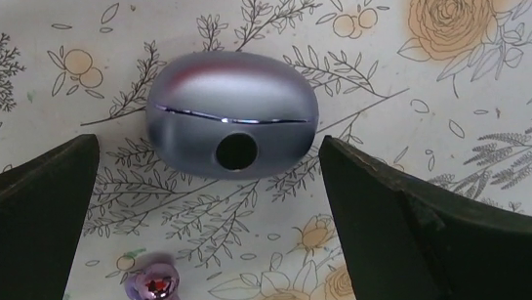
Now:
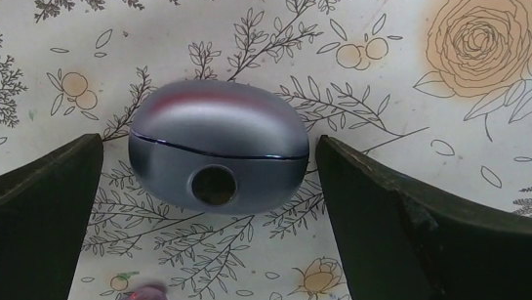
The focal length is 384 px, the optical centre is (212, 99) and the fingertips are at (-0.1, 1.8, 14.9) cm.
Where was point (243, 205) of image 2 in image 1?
[261, 168]
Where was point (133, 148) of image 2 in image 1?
[154, 120]
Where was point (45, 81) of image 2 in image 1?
[45, 60]
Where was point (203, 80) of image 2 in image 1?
[213, 52]
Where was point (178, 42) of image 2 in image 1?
[186, 15]
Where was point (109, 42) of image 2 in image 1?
[116, 17]
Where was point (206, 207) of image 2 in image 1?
[226, 173]
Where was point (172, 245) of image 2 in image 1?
[179, 219]
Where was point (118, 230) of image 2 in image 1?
[124, 209]
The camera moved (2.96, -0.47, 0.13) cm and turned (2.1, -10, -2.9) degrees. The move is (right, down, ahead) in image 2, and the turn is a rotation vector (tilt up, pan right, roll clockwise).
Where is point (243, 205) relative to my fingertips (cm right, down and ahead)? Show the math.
In image 1: (261, 168)
Lens distortion: small
With the camera's turn undone = (261, 168) rotated by (-2.1, 10, 2.9) degrees = (328, 190)
Parallax in x = 328 − 243 = 85 px
Pixels from centre = 328 − 212 = 116 px
Depth = (focal length × move right − pixels from centre × move ahead) / parallax = (384 × 2.96 − 116 × 0.13) / 85 = (1136.64 − 15.08) / 85 = 1121.56 / 85 = 13.2 cm
Right of the camera = (x − centre x) × depth / focal length = (243 − 212) × 13.2 / 384 = 1.1 cm
Down from the camera = (y − centre y) × depth / focal length = (205 − 99) × 13.2 / 384 = 3.6 cm
Offset = (right, down, depth) − fingertips = (1.1, 3.6, 13.2) − (-0.1, 1.8, 14.9) = (1.2, 1.8, -1.7) cm
Between the fingers? maybe
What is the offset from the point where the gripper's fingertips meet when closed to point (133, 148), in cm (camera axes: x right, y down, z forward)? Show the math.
In image 1: (154, 120)
Lens distortion: small
With the camera's turn undone = (154, 120) rotated by (-2.1, 10, 2.9) degrees = (220, 133)
Parallax in x = 220 − 133 = 87 px
Pixels from centre = 220 − 212 = 8 px
Depth = (focal length × move right − pixels from centre × move ahead) / parallax = (384 × 2.96 − 8 × 0.13) / 87 = (1136.64 − 1.04) / 87 = 1135.6 / 87 = 13.1 cm
Right of the camera = (x − centre x) × depth / focal length = (133 − 212) × 13.1 / 384 = -2.7 cm
Down from the camera = (y − centre y) × depth / focal length = (148 − 99) × 13.1 / 384 = 1.7 cm
Offset = (right, down, depth) − fingertips = (-2.7, 1.7, 13.1) − (-0.1, 1.8, 14.9) = (-2.6, -0.1, -1.8) cm
Between the fingers? maybe
